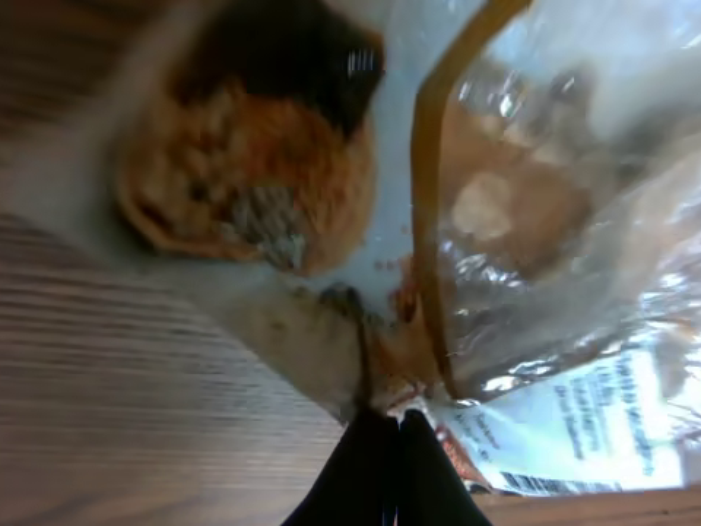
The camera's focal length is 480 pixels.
How far does the camera sit from point (503, 139) in centimetres? around 8.4 centimetres
In this picture, how far from the camera is point (120, 81) in centimetres? around 7.7 centimetres
what depth is point (691, 135) at
Use centimetres. around 8.6 centimetres
